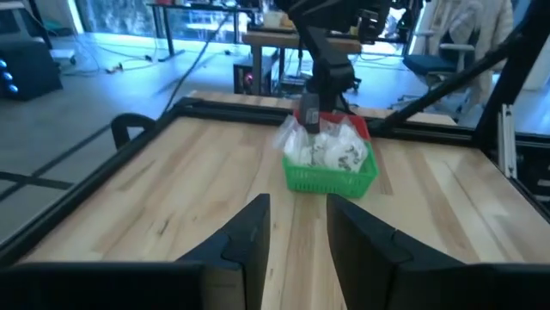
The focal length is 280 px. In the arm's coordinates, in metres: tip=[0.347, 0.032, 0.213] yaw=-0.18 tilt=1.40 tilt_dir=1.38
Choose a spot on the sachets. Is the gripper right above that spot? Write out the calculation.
Sachets: at (326, 148)
Spot straight below the gripper: below the picture
Error right in the picture ≈ 0.077 m
Error up in the picture ≈ 0.321 m
Picture right, in the arm's axes = (cos(yaw), sin(yaw)) = (cos(-0.18), sin(-0.18)) = (0.984, -0.179)
Picture up, in the arm's axes = (-sin(yaw), cos(yaw)) = (0.179, 0.984)
Move = error right × picture right + error up × picture up = 0.077 × (0.984, -0.179) + 0.321 × (0.179, 0.984) = (0.133, 0.302) m
Target = tip + move = (0.347, 0.032) + (0.133, 0.302) = (0.480, 0.334) m
Distance to move = √(0.133² + 0.302²) = 0.330 m
Lined up (within 0.02 m)? 0.330 ≥ 0.02, so no
